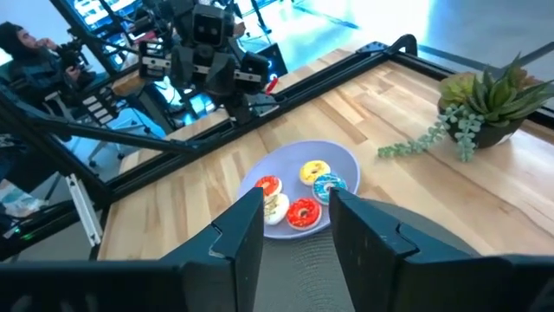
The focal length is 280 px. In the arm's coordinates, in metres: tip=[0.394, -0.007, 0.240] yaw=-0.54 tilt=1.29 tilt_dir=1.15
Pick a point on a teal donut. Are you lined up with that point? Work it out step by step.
Teal donut: at (322, 185)
Where the gripper would land if lowered straight down: below the picture
Offset right in the picture ≈ -0.031 m
Offset up in the picture ≈ 0.224 m
Picture right, in the arm's axes = (cos(yaw), sin(yaw)) = (cos(-0.54), sin(-0.54)) = (0.858, -0.514)
Picture up, in the arm's axes = (-sin(yaw), cos(yaw)) = (0.514, 0.858)
Move = offset right · picture right + offset up · picture up = -0.031 · (0.858, -0.514) + 0.224 · (0.514, 0.858) = (0.089, 0.208) m
New position = tip + move = (0.394, -0.007) + (0.089, 0.208) = (0.483, 0.201) m
Distance to move = √(0.089² + 0.208²) = 0.226 m
Lined up (within 0.02 m)? 0.226 ≥ 0.02, so no
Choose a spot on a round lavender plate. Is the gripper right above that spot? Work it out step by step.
Round lavender plate: at (281, 164)
Where the gripper would land if lowered straight down: below the picture
Offset right in the picture ≈ -0.097 m
Offset up in the picture ≈ 0.312 m
Picture right, in the arm's axes = (cos(yaw), sin(yaw)) = (cos(-0.54), sin(-0.54)) = (0.858, -0.514)
Picture up, in the arm's axes = (-sin(yaw), cos(yaw)) = (0.514, 0.858)
Move = offset right · picture right + offset up · picture up = -0.097 · (0.858, -0.514) + 0.312 · (0.514, 0.858) = (0.077, 0.318) m
New position = tip + move = (0.394, -0.007) + (0.077, 0.318) = (0.471, 0.311) m
Distance to move = √(0.077² + 0.318²) = 0.327 m
Lined up (within 0.02 m)? 0.327 ≥ 0.02, so no
